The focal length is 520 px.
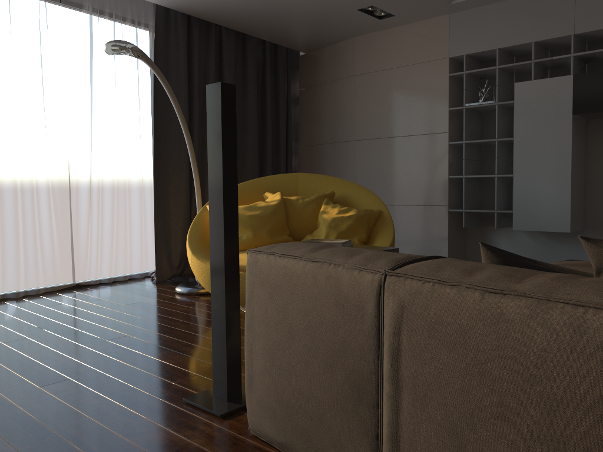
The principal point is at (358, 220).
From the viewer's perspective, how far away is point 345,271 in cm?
137

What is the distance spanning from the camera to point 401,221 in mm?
5306

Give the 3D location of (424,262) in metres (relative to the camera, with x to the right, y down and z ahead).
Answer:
(0.16, 0.10, 1.27)

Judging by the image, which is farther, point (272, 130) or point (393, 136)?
point (272, 130)

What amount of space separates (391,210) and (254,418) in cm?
381

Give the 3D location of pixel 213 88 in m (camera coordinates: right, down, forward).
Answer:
(-0.56, -0.51, 2.01)

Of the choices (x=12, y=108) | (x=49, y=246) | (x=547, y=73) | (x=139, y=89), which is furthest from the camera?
(x=139, y=89)

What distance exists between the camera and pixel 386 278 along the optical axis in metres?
1.25

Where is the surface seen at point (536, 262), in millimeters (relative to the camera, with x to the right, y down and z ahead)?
(466, 110, 1356)

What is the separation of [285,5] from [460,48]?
1.64m

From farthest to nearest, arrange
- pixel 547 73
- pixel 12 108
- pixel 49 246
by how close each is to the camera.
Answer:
pixel 547 73 > pixel 49 246 > pixel 12 108

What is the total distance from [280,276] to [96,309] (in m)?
2.78

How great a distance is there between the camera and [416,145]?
16.9 feet

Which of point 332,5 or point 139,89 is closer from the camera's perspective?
point 332,5

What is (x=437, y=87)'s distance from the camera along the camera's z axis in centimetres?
497

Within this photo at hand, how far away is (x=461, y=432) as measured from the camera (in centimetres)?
104

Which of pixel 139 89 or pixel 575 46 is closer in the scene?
pixel 575 46

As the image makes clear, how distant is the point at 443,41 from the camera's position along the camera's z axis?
4902 millimetres

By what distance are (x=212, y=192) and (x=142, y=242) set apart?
3.37 meters

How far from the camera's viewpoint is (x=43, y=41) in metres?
4.27

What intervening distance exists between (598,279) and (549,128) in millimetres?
3628

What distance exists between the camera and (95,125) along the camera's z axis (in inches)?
183

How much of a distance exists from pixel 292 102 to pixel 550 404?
229 inches
